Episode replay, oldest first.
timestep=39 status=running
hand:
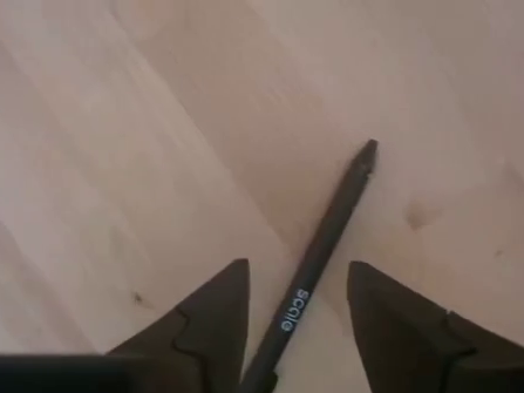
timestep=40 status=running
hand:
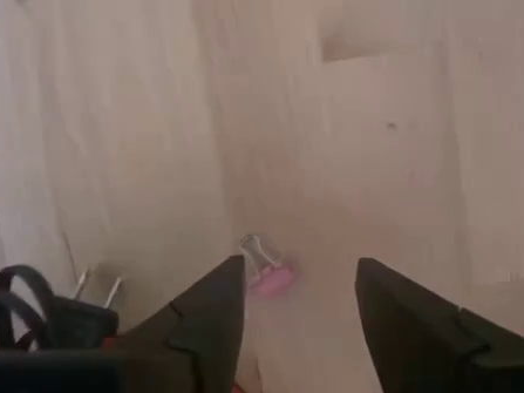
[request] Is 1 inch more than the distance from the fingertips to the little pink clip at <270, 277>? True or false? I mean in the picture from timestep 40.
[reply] False
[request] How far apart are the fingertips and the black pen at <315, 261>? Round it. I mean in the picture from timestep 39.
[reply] 2 inches
